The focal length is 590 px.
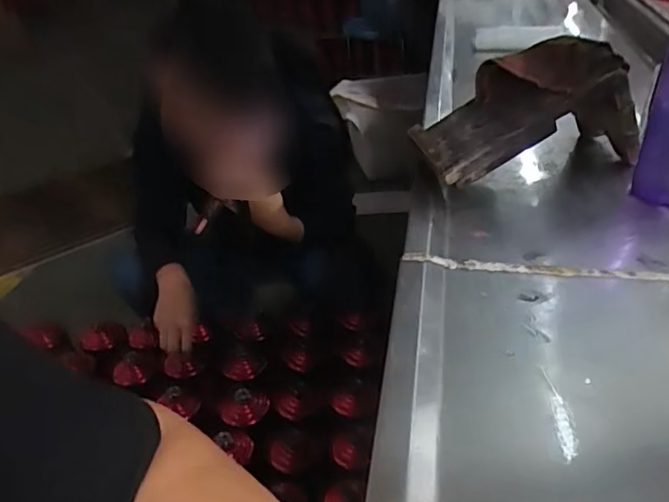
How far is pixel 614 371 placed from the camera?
69.1 centimetres

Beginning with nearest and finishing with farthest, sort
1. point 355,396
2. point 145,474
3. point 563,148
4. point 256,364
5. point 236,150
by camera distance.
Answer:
point 145,474, point 563,148, point 355,396, point 256,364, point 236,150

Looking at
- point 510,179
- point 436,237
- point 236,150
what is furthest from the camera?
point 236,150

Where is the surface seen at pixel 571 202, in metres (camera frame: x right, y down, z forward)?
(0.302, -0.062, 0.738)

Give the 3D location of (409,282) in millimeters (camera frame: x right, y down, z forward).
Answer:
(69, 29, 543)

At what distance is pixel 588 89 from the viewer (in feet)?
2.243

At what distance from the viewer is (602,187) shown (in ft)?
2.401

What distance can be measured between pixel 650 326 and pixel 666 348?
0.034 meters

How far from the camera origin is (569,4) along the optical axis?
186.0 cm

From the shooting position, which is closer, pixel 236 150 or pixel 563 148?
pixel 563 148

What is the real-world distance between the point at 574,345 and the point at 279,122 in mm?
681

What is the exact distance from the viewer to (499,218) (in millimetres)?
716

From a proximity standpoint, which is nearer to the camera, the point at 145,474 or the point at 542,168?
the point at 145,474

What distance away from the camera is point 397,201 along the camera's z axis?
2.112 metres

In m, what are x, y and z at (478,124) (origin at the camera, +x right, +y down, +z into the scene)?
(0.175, -0.153, 0.716)

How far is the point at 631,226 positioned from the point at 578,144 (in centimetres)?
18.7

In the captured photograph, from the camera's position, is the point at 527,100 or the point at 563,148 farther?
the point at 563,148

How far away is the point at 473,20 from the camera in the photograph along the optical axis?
1.918 meters

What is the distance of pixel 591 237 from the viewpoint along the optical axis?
693mm

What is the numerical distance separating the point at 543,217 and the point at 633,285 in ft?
0.456

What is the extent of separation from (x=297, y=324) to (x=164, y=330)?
25.0cm

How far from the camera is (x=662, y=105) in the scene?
649 mm

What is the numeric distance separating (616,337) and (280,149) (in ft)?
2.381
